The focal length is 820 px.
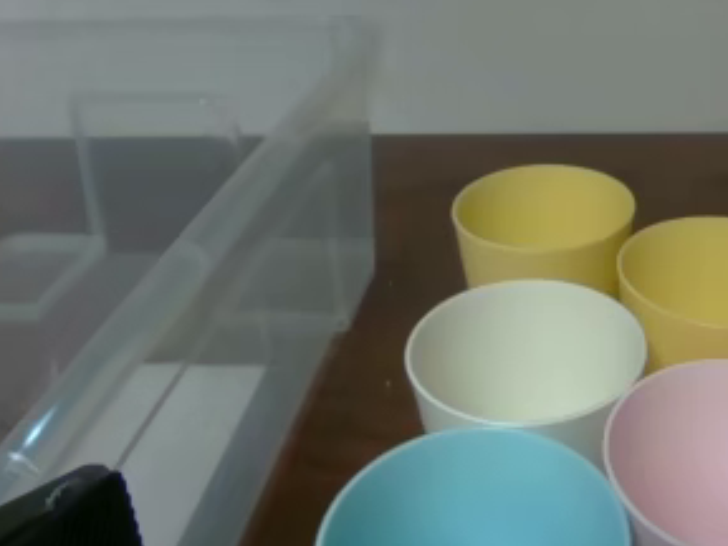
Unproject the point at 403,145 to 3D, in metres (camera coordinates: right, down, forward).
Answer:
(0.032, -0.096, 0.617)

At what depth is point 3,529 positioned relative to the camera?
0.263ft

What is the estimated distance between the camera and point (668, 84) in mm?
561

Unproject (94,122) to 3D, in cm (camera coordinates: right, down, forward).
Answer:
(-14.3, -8.2, 47.7)

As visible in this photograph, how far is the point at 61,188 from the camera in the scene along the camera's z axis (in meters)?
0.510

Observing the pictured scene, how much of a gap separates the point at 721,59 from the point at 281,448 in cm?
40.6

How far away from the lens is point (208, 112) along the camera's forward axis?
0.456 metres

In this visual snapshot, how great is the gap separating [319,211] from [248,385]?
87mm

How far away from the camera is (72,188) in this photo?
509 millimetres

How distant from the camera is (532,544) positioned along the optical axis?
9.44 inches

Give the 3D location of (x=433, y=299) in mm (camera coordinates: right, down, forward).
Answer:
(39, 14, 440)

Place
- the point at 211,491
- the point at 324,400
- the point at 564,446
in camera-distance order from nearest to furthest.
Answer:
the point at 564,446 < the point at 211,491 < the point at 324,400

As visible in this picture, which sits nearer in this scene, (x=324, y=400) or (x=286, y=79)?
(x=324, y=400)

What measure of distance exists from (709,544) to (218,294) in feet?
0.574

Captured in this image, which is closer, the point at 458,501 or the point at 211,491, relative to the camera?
the point at 458,501

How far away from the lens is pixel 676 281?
31.6 cm

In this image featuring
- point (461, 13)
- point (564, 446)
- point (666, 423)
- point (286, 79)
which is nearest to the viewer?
point (564, 446)

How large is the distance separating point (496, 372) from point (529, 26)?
34.3 centimetres

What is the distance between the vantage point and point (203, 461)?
279 millimetres

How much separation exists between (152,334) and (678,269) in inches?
8.04

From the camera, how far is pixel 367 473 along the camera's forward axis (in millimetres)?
222

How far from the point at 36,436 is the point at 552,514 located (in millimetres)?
132

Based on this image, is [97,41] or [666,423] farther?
[97,41]
